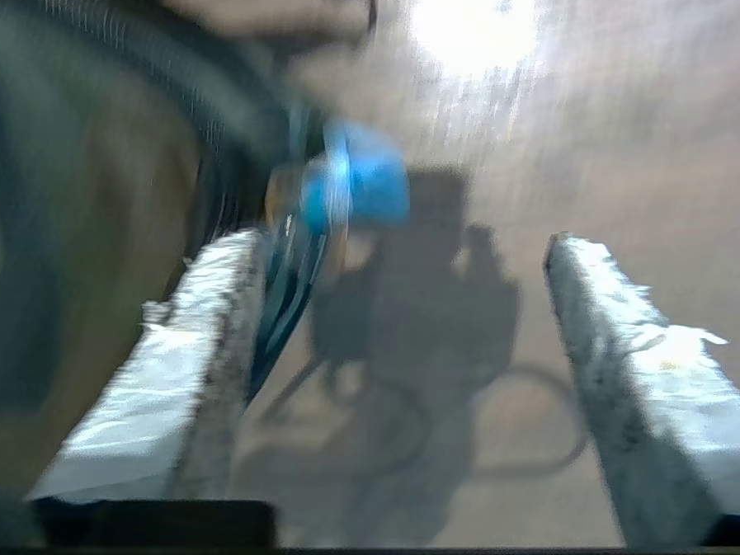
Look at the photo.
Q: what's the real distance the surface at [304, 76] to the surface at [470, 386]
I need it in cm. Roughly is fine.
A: 20 centimeters
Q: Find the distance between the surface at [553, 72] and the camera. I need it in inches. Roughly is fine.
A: 10 inches
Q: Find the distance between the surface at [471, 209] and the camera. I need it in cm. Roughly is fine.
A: 29 centimeters
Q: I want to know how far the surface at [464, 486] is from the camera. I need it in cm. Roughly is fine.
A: 34 centimeters
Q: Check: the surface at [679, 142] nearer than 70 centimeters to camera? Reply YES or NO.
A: YES
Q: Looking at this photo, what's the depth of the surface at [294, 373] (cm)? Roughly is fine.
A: 33 centimeters
